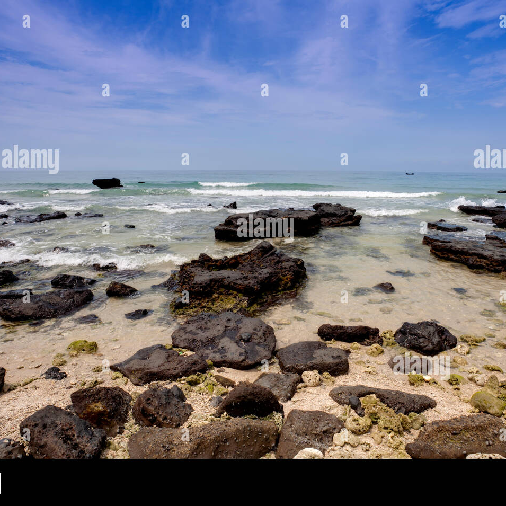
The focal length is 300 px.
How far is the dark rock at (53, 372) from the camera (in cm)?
458.2
